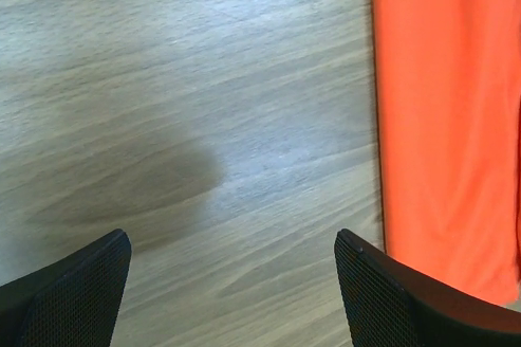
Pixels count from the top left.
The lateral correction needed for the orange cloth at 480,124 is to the right.
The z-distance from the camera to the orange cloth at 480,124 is 254 mm.
